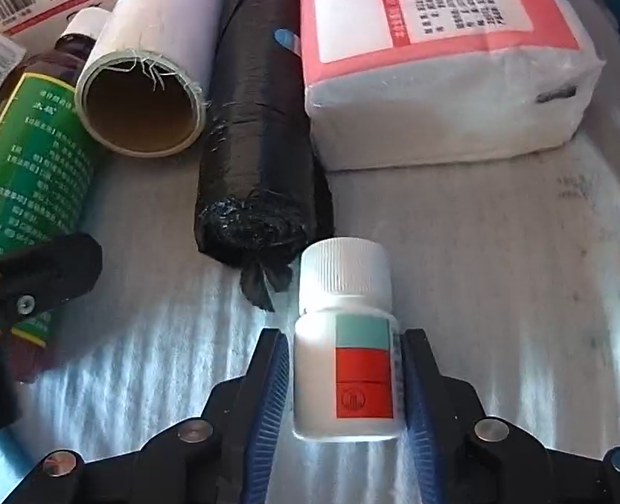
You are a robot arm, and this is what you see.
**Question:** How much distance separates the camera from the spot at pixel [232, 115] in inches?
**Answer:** The camera is 5 inches from the spot at pixel [232, 115].

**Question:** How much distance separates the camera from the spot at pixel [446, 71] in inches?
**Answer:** The camera is 4 inches from the spot at pixel [446, 71].

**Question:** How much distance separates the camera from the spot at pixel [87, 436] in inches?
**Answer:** The camera is 5 inches from the spot at pixel [87, 436].

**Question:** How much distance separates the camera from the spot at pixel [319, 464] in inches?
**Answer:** The camera is 5 inches from the spot at pixel [319, 464].

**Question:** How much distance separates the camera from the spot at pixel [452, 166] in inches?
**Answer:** The camera is 6 inches from the spot at pixel [452, 166].

